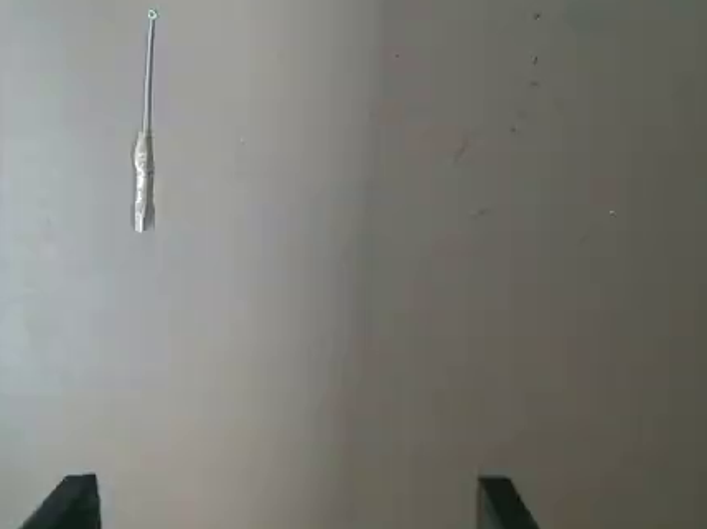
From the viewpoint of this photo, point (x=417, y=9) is 54.2 cm away.
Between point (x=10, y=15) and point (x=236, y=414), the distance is 41.7 cm.
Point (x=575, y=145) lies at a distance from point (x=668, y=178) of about 8.7 cm.
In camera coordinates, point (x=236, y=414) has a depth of 61.5 cm.
